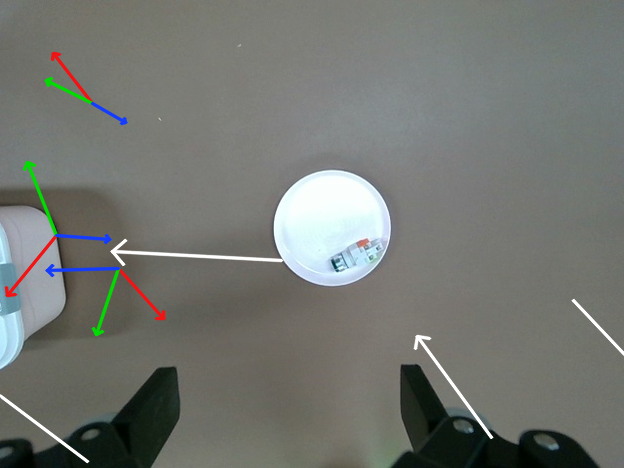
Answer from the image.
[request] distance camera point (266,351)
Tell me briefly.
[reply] The camera's distance to point (266,351) comes out to 646 mm.
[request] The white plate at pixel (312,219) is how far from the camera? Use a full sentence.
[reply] The distance between the lens and the white plate at pixel (312,219) is 604 mm.
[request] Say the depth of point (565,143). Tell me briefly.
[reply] In camera coordinates, point (565,143) has a depth of 582 mm.
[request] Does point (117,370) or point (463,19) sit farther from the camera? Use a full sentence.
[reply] Comparing point (463,19) and point (117,370), the more distant object is point (117,370).
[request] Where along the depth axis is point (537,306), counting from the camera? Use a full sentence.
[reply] Relative to the camera, point (537,306) sits at a depth of 626 mm.
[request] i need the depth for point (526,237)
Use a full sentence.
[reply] The estimated depth of point (526,237) from the camera is 607 mm.
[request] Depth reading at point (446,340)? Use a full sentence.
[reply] From the viewpoint of this photo, point (446,340) is 639 mm away.
